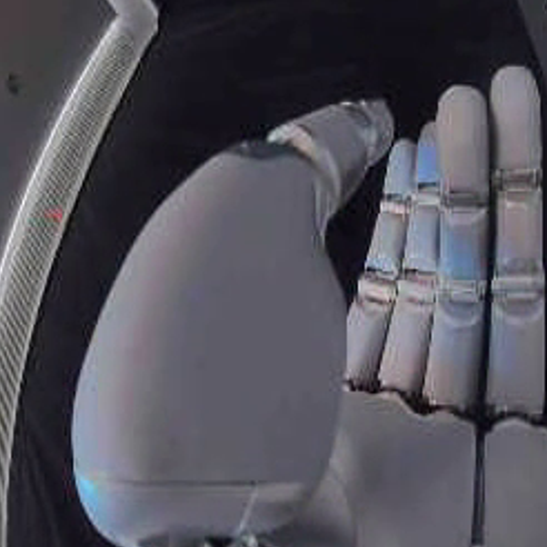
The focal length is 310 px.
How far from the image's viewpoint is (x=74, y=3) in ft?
3.88

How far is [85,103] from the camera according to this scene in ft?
4.18

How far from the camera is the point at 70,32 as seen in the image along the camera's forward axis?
1.20 m

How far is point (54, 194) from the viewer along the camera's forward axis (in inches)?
47.39

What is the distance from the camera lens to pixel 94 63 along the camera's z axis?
1286mm
